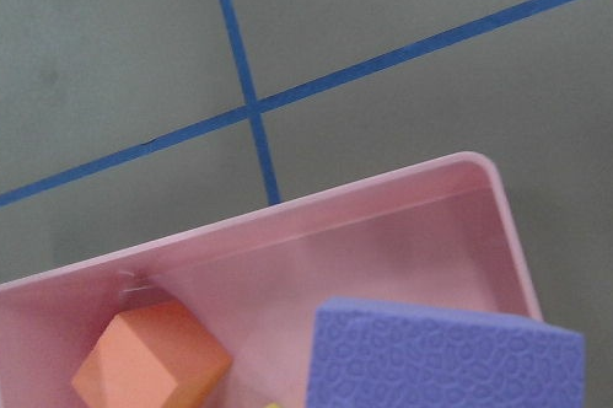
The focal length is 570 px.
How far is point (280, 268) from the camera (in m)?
0.40
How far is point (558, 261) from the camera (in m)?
0.34
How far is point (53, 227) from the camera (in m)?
0.47
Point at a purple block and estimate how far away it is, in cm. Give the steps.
Location: (406, 374)
Endpoints: (310, 372), (582, 372)
Span in the image = 582 - 310 = 272 px
Physical span: about 5.6 cm
Depth = focal length * physical span / span in the image = 570 * 5.6 / 272 = 11.7 cm
